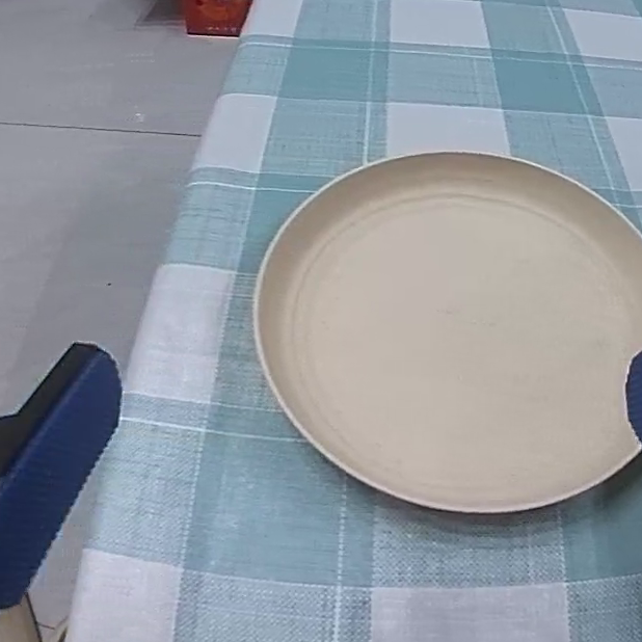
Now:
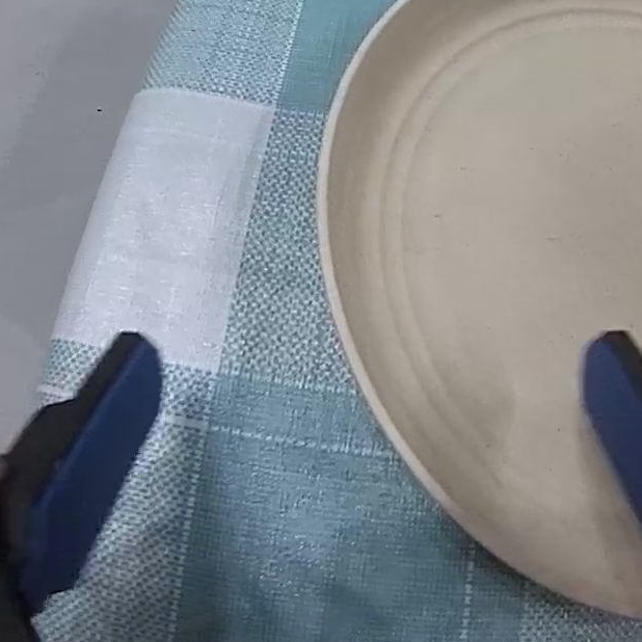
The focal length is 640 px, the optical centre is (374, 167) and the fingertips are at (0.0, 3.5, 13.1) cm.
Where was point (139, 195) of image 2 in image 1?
[165, 320]
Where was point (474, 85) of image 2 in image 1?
[350, 251]
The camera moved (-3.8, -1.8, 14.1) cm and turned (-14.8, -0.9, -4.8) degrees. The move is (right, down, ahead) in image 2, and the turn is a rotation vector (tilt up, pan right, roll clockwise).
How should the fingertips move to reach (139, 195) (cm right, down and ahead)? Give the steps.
In image 1: (165, 320)
Lens distortion: too large to triangulate
Depth by eye ≈ 15.8 cm
Right of the camera ≈ -6.1 cm
Down from the camera ≈ 0.7 cm
From the fingertips = (right, down, depth) - fingertips = (-6.1, 0.7, 15.8) - (0.0, 3.5, 13.1) = (-6.1, -2.8, 2.7) cm
Between the fingers? no
